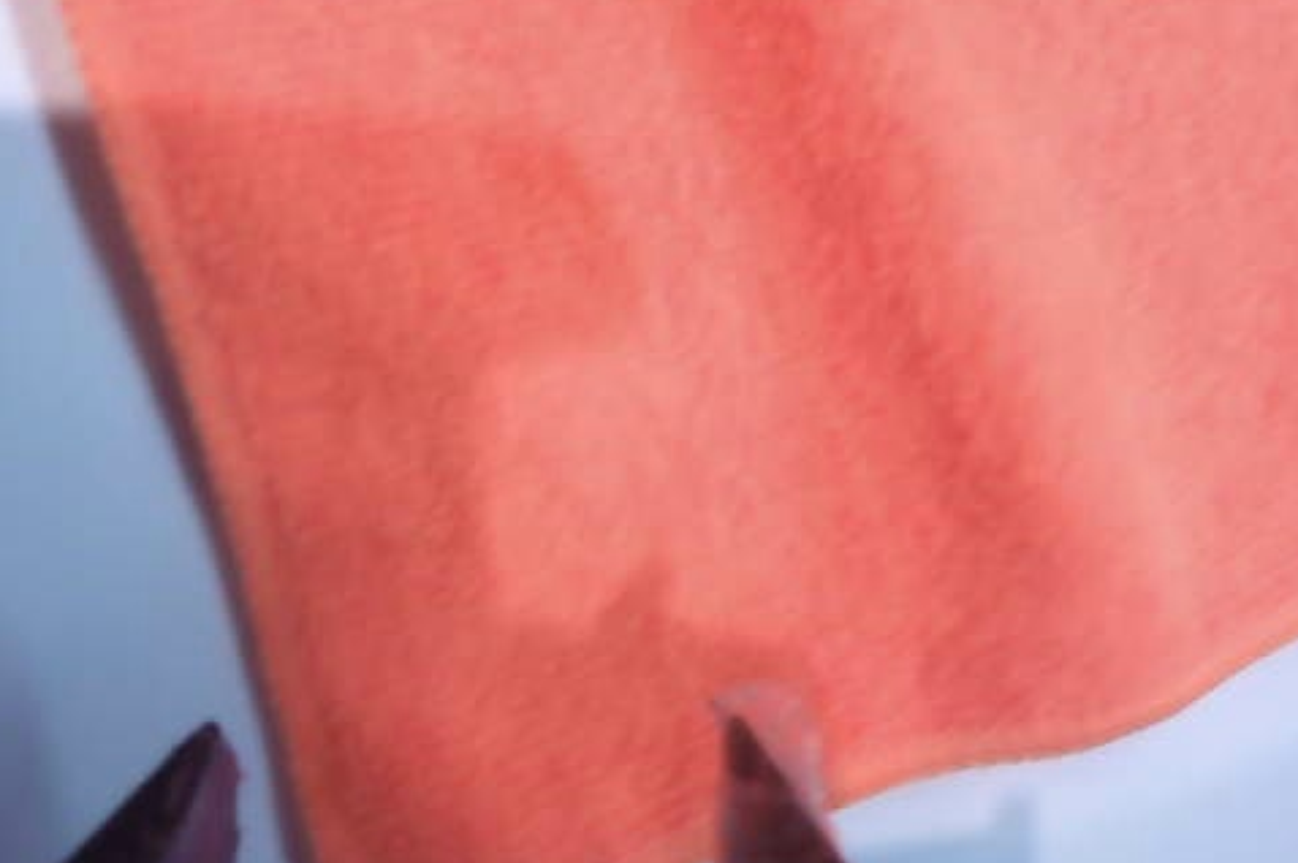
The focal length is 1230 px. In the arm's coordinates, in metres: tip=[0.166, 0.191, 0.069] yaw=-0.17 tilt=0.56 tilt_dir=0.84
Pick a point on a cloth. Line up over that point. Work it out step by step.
Cloth: at (780, 137)
Where the gripper would land: (404, 578)
Gap right in the picture ≈ 0.040 m
Gap up in the picture ≈ 0.049 m
Picture right, in the arm's axes = (cos(yaw), sin(yaw)) = (cos(-0.17), sin(-0.17)) = (0.986, -0.169)
Picture up, in the arm's axes = (-sin(yaw), cos(yaw)) = (0.169, 0.986)
Move = gap right * picture right + gap up * picture up = 0.040 * (0.986, -0.169) + 0.049 * (0.169, 0.986) = (0.048, 0.042) m
Goal = tip + move = (0.166, 0.191) + (0.048, 0.042) = (0.214, 0.233) m
Distance to move = sqrt(0.048^2 + 0.042^2) = 0.064 m
Lined up already (within 0.02 m)? 0.064 >= 0.02, so no
